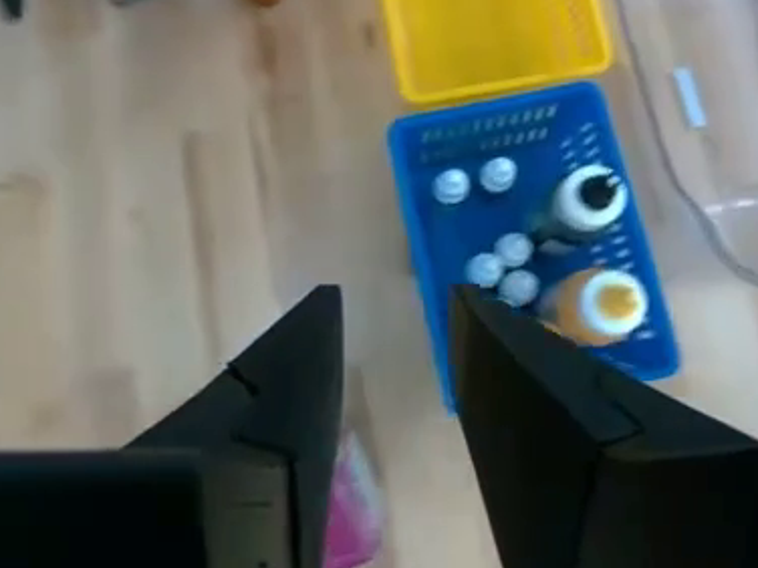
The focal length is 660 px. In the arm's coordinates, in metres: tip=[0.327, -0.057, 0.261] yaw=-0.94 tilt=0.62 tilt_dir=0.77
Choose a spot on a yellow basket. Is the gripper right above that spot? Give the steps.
Yellow basket: at (496, 27)
Where the gripper would land: (412, 361)
Error right in the picture ≈ 0.056 m
Error up in the picture ≈ 0.203 m
Picture right, in the arm's axes = (cos(yaw), sin(yaw)) = (cos(-0.94), sin(-0.94)) = (0.590, -0.808)
Picture up, in the arm's axes = (-sin(yaw), cos(yaw)) = (0.808, 0.590)
Move = error right × picture right + error up × picture up = 0.056 × (0.590, -0.808) + 0.203 × (0.808, 0.590) = (0.197, 0.075) m
Target = tip + move = (0.327, -0.057) + (0.197, 0.075) = (0.524, 0.018) m
Distance to move = √(0.197² + 0.075²) = 0.211 m
Lined up (within 0.02 m)? 0.211 ≥ 0.02, so no
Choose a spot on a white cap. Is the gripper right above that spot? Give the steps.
White cap: at (452, 188)
Where the gripper would land: (412, 361)
Error right in the picture ≈ 0.023 m
Error up in the picture ≈ 0.089 m
Picture right, in the arm's axes = (cos(yaw), sin(yaw)) = (cos(-0.94), sin(-0.94)) = (0.590, -0.808)
Picture up, in the arm's axes = (-sin(yaw), cos(yaw)) = (0.808, 0.590)
Move = error right × picture right + error up × picture up = 0.023 × (0.590, -0.808) + 0.089 × (0.808, 0.590) = (0.085, 0.034) m
Target = tip + move = (0.327, -0.057) + (0.085, 0.034) = (0.412, -0.023) m
Distance to move = √(0.085² + 0.034²) = 0.092 m
Lined up (within 0.02 m)? 0.092 ≥ 0.02, so no
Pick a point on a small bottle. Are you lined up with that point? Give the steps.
Small bottle: at (595, 305)
Where the gripper would land: (412, 361)
Error right in the picture ≈ 0.078 m
Error up in the picture ≈ 0.021 m
Picture right, in the arm's axes = (cos(yaw), sin(yaw)) = (cos(-0.94), sin(-0.94)) = (0.590, -0.808)
Picture up, in the arm's axes = (-sin(yaw), cos(yaw)) = (0.808, 0.590)
Move = error right × picture right + error up × picture up = 0.078 × (0.590, -0.808) + 0.021 × (0.808, 0.590) = (0.063, -0.051) m
Target = tip + move = (0.327, -0.057) + (0.063, -0.051) = (0.390, -0.108) m
Distance to move = √(0.063² + (-0.051)²) = 0.081 m
Lined up (within 0.02 m)? 0.081 ≥ 0.02, so no
